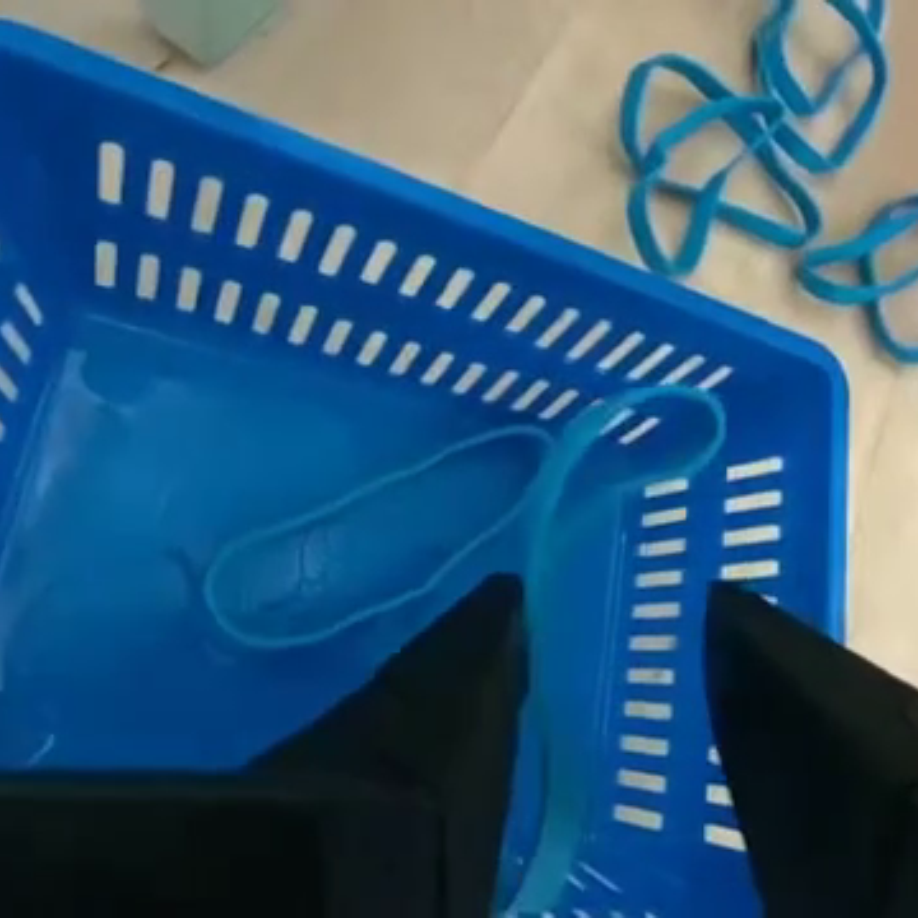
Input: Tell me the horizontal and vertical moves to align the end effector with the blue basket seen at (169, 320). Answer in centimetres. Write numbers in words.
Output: eight centimetres left, then three centimetres up
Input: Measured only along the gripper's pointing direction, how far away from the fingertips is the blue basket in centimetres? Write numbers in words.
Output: six centimetres
